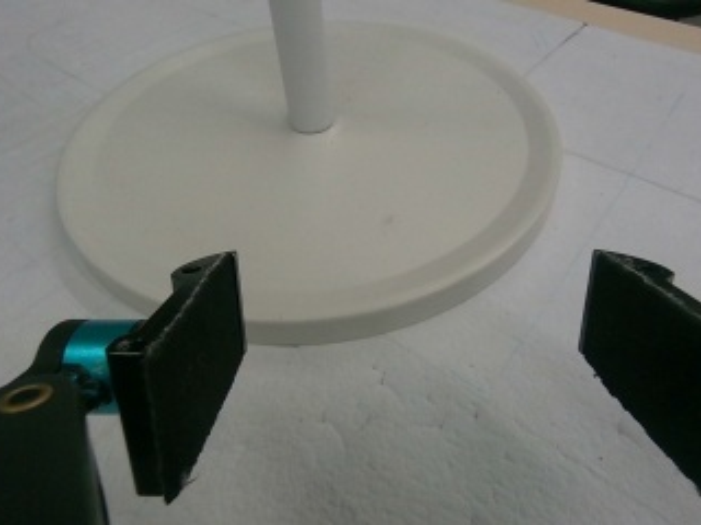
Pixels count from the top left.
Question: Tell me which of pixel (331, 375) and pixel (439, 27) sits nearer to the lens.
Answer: Going with pixel (331, 375).

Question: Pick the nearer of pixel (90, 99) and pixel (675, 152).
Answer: The closer one is pixel (675, 152).

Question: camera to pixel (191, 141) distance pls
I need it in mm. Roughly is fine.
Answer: Its depth is about 198 mm.

